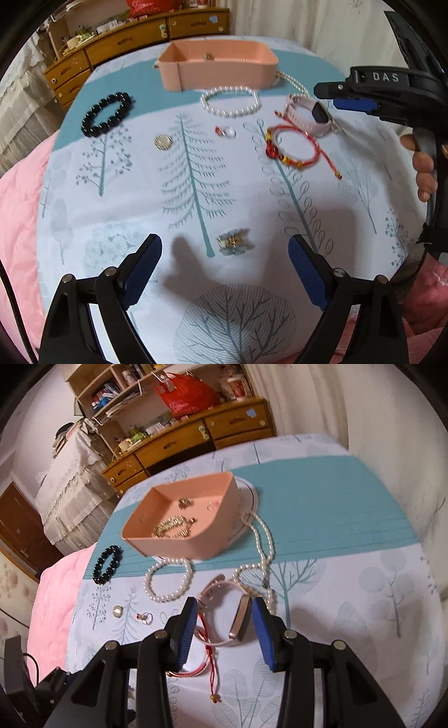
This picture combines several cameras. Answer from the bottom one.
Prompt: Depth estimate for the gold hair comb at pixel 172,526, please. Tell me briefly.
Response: It's roughly 276 millimeters from the lens.

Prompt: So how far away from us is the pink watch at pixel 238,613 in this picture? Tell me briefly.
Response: Its depth is about 140 millimeters.

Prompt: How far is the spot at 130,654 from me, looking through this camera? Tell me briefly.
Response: The camera is 62 millimeters from the spot at 130,654.

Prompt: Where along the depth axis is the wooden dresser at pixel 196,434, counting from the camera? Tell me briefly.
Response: The wooden dresser at pixel 196,434 sits about 775 millimeters away.

